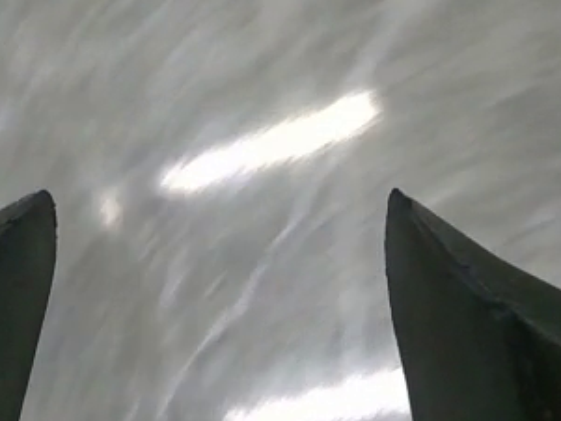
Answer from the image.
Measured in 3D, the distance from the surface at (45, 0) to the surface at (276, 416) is 26.9 centimetres.
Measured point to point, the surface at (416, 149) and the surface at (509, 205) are 4.9 centimetres apart.
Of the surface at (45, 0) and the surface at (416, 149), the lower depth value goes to the surface at (416, 149).
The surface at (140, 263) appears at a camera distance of 42.1 centimetres.
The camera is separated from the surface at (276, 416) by 40.7 centimetres.
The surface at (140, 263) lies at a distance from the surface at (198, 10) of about 14.7 centimetres.
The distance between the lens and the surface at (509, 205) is 34.5 centimetres.
